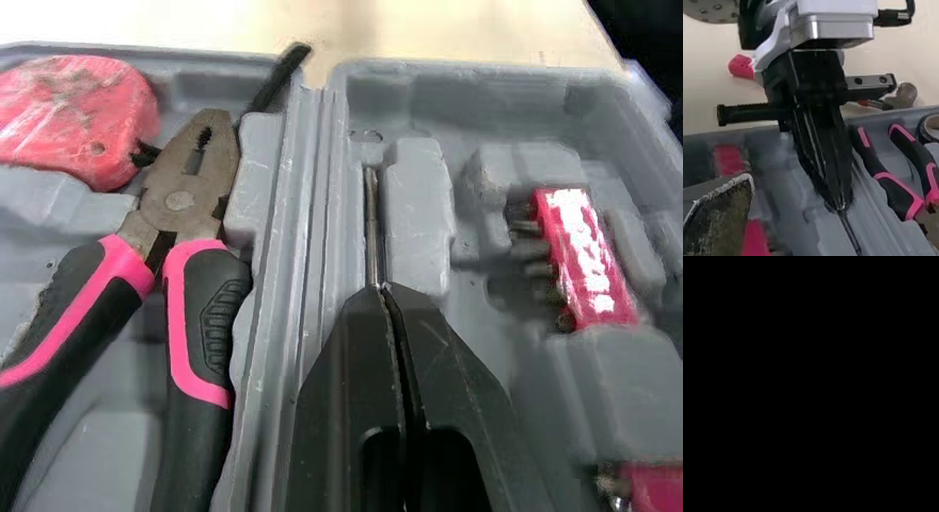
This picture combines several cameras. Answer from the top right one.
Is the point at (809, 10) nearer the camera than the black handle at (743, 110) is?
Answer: yes
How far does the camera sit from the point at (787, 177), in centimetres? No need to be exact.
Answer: Depth: 30cm.
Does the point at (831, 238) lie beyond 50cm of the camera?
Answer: no
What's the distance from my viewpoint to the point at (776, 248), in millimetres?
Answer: 253mm or so.
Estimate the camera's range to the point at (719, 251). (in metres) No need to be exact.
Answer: That's 0.08m.
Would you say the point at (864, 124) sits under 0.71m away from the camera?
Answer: yes
